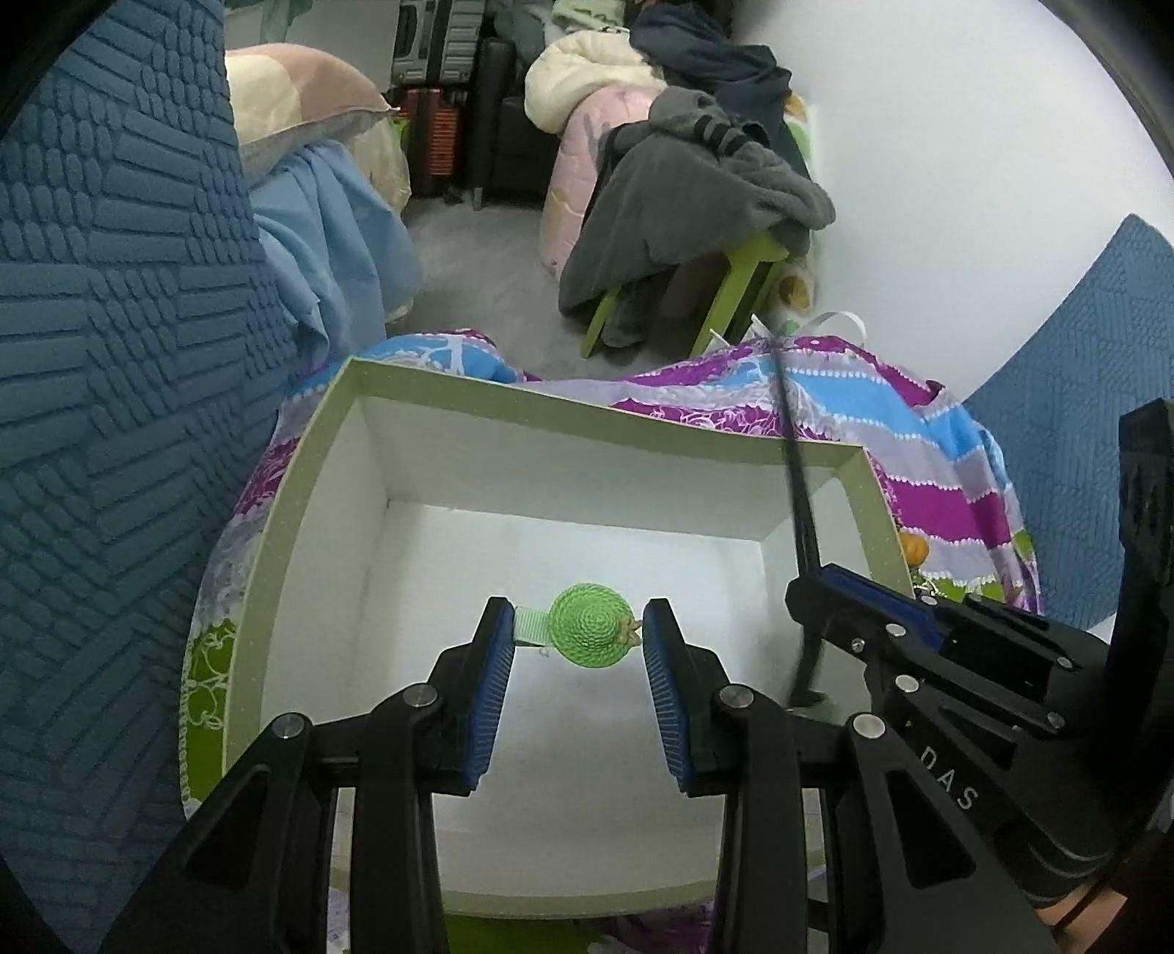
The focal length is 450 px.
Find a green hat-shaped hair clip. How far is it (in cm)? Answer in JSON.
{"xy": [588, 624], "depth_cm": 11.8}
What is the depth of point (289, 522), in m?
0.128
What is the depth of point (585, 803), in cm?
18.2
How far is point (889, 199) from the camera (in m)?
0.542
